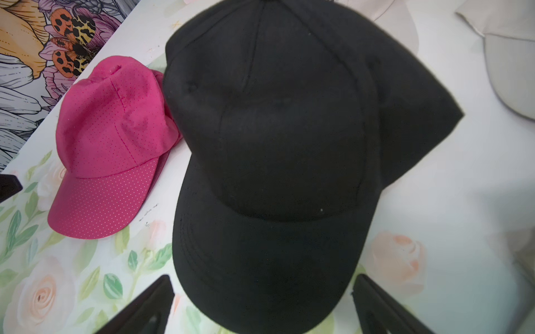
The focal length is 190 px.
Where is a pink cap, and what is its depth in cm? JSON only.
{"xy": [118, 135], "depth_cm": 21.6}
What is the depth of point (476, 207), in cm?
15.2
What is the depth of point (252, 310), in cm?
14.6
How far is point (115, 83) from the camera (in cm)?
22.0
